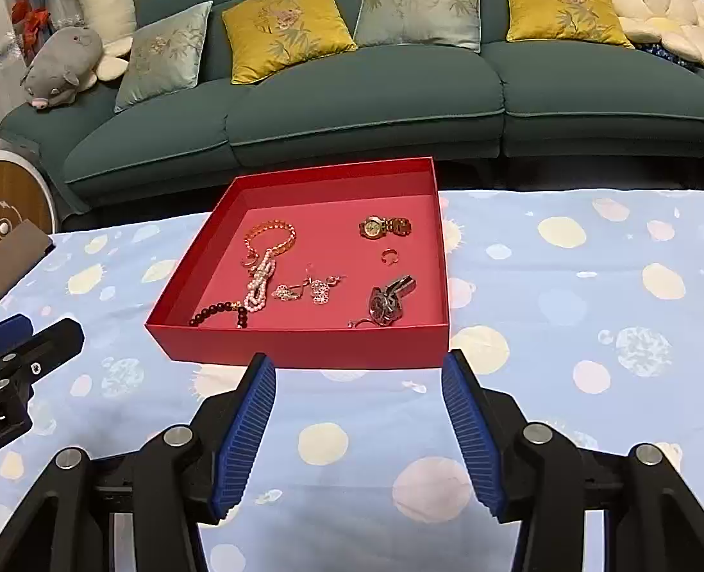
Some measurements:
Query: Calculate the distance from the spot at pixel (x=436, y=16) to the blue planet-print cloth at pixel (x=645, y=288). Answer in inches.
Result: approximately 42.6 in
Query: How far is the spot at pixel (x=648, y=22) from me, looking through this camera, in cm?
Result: approximately 80.2 cm
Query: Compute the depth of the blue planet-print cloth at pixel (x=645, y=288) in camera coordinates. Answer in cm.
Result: approximately 28.1 cm
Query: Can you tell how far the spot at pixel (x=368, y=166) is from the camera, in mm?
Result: approximately 426 mm
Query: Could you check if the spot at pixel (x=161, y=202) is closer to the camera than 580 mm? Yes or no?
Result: no
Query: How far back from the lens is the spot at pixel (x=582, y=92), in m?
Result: approximately 0.736 m
